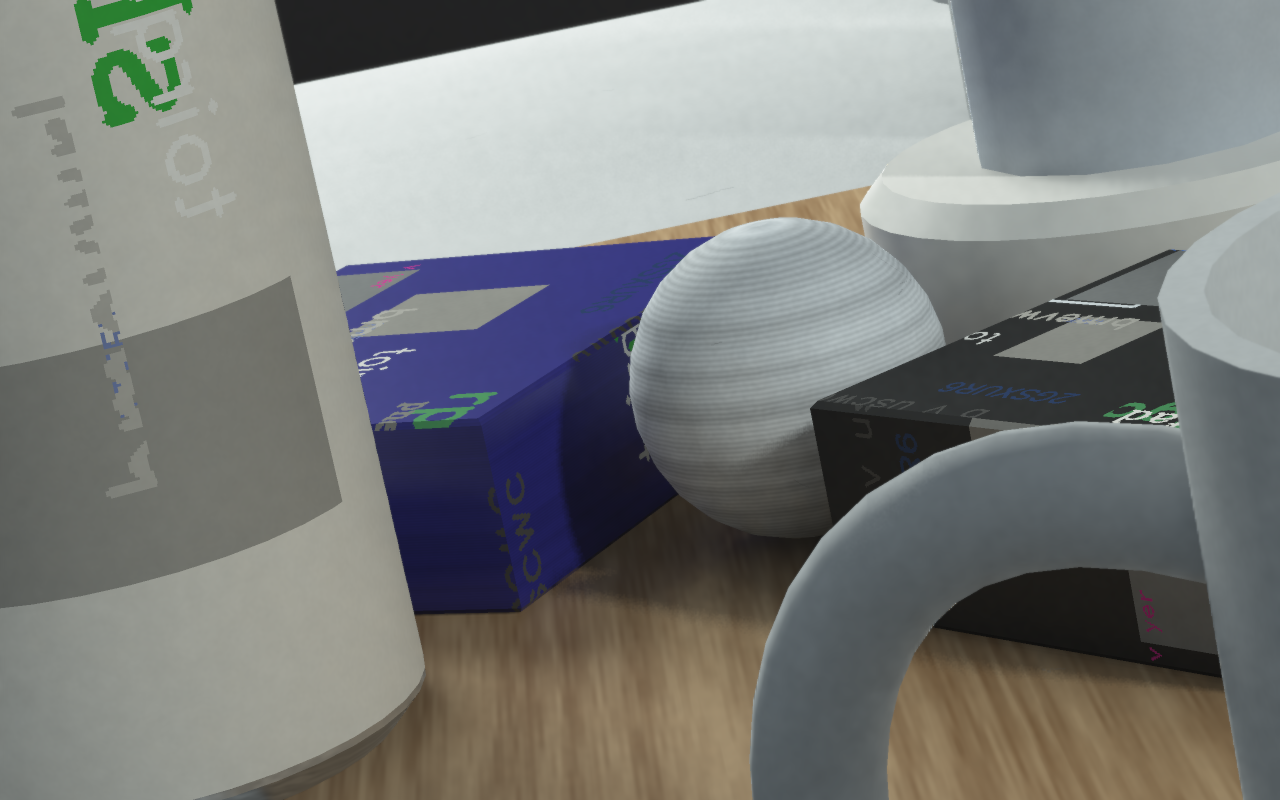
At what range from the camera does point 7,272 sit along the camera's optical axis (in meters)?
0.423

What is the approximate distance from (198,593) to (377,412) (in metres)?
0.077

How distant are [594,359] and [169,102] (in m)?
0.107

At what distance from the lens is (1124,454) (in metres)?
0.253

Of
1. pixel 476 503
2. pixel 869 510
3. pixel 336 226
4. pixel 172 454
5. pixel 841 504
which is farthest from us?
pixel 336 226

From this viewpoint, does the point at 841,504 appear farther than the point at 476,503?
No

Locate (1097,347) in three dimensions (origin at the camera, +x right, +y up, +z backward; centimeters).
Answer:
(5.6, 0.6, -46.2)

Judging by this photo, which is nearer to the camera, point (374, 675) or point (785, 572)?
point (374, 675)

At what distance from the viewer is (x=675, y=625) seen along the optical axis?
18.98 inches

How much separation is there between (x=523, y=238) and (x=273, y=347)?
11.63 inches

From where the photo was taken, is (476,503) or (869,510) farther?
(476,503)

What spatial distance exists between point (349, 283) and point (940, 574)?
0.340 meters

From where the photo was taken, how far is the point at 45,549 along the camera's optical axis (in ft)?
1.414

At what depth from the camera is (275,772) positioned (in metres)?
0.443

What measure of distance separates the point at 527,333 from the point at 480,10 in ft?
13.157

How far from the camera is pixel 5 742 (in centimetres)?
44.0

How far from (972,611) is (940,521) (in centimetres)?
19.8

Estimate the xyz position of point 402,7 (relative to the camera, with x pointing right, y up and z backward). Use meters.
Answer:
(-0.288, 0.477, -4.574)

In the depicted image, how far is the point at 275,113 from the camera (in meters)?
0.442

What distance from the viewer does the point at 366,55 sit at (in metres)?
4.627

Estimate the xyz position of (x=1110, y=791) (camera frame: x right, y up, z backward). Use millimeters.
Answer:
(50, -41, -399)

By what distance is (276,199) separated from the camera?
0.440 m

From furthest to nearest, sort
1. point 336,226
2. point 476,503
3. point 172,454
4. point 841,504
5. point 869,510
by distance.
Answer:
point 336,226 → point 476,503 → point 841,504 → point 172,454 → point 869,510
